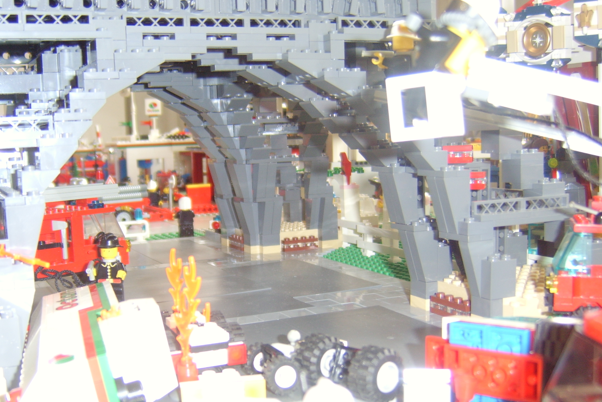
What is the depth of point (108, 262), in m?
0.37
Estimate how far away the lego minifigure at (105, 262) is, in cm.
37.9
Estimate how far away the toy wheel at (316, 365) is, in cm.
26.6
